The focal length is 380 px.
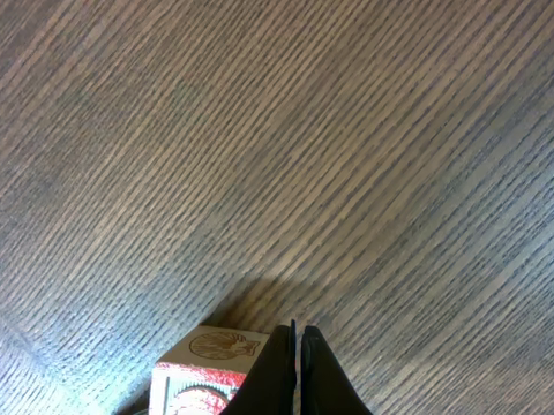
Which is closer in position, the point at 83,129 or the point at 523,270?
the point at 523,270

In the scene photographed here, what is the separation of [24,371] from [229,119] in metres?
0.12

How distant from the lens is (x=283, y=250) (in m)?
0.12

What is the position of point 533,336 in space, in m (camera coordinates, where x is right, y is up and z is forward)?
(0.081, -0.041, 0.113)

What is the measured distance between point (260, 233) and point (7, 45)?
0.12m

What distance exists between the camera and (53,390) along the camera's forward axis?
0.14 metres

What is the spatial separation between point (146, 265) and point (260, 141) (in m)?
0.06

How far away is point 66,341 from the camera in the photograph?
137 mm

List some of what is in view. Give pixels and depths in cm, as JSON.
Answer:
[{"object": "red-printed block", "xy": [210, 368], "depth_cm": 9.9}]

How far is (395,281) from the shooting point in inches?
4.71

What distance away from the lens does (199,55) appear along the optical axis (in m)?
0.13

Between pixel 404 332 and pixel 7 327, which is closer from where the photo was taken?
pixel 404 332

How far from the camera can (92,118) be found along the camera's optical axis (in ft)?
0.44

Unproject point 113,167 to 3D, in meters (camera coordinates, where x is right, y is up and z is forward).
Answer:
(-0.057, 0.014, 0.134)

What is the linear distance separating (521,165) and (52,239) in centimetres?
16.1

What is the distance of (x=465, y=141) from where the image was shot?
11.6 centimetres

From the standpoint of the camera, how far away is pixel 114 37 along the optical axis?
0.438ft
